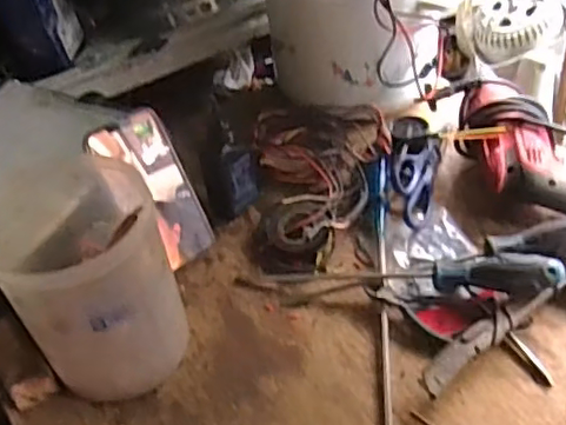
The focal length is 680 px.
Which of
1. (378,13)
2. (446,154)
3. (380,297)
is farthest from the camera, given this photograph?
(446,154)

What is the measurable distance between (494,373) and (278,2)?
19.19 inches

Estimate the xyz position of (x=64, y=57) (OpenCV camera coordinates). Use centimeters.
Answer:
(-26.8, -18.9, 84.9)

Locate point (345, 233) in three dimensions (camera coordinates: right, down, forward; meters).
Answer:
(0.067, 0.024, 0.728)

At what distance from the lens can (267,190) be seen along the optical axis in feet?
2.62

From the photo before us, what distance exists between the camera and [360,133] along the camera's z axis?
0.81 metres

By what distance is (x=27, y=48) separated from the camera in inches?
32.67

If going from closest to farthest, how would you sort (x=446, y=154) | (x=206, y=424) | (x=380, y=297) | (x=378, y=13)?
(x=206, y=424)
(x=380, y=297)
(x=378, y=13)
(x=446, y=154)

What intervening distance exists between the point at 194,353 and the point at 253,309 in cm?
7.3

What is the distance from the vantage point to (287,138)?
0.84 meters

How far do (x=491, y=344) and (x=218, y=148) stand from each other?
33.0cm

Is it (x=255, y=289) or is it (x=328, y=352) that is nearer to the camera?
(x=328, y=352)

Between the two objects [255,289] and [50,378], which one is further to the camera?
[255,289]

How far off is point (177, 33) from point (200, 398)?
1.584 ft

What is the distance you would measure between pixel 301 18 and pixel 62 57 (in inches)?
11.73

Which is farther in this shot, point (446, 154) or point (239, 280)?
point (446, 154)

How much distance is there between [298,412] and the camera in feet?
1.90

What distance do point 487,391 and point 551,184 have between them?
0.23 m

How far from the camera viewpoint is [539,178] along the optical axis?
2.245ft

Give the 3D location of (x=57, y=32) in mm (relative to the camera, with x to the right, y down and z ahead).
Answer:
(-272, -215, 836)

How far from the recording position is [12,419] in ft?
1.98

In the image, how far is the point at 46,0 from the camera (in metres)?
0.82

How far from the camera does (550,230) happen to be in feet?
2.05
